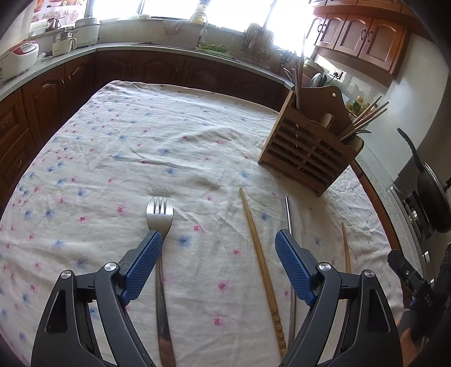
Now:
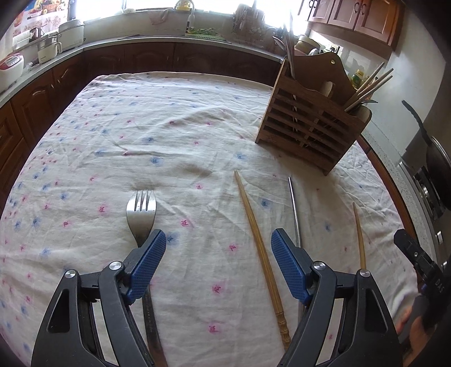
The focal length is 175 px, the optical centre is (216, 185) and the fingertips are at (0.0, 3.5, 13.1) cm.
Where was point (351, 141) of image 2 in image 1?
[343, 167]
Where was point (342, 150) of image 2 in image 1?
[334, 175]
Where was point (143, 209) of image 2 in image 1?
[162, 213]
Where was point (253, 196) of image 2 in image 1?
[255, 210]
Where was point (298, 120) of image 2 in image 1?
[297, 146]
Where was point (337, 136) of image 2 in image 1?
[331, 162]
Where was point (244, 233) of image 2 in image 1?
[246, 240]
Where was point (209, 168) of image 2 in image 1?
[218, 183]
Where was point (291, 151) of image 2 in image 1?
[289, 173]
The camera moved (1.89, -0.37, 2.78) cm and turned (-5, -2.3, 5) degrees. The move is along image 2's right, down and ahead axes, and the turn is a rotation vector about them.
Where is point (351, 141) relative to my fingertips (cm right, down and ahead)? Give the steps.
Match in image 1: (343, 167)
Lens distortion: too large to triangulate
Depth by eye: about 19.7 cm
Right of the camera: about 20.0 cm
Down from the camera: about -6.6 cm
From the fingertips = (right, down, depth) - fingertips = (20.0, -6.6, 19.7) - (0.0, 3.5, 13.1) = (20.0, -10.1, 6.6) cm
Would closing now pinch that exact spot? no
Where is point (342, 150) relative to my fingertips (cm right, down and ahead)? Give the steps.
Match in image 1: (334, 175)
Lens distortion: too large to triangulate
Depth by eye: about 21.4 cm
Right of the camera: about 19.3 cm
Down from the camera: about -5.4 cm
From the fingertips = (right, down, depth) - fingertips = (19.3, -5.4, 21.4) - (0.0, 3.5, 13.1) = (19.3, -8.9, 8.3) cm
Would closing now pinch that exact spot? no
